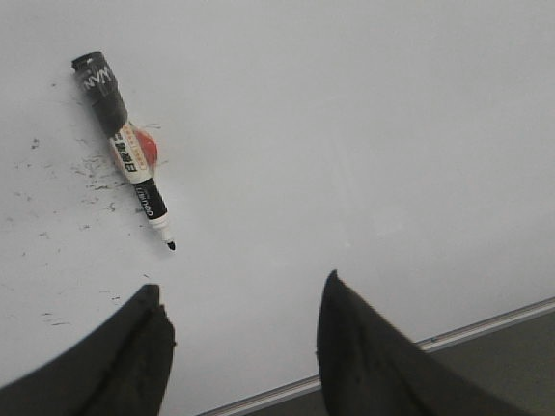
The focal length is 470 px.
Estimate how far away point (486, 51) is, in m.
0.342
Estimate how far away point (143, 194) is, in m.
0.310
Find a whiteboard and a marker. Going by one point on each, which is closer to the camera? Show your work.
Whiteboard: pixel (369, 140), depth ≈ 35.4 cm
Marker: pixel (95, 76), depth ≈ 27.1 cm
Compare the depths: 27.1 < 35.4
Answer: marker
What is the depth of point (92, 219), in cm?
33.8
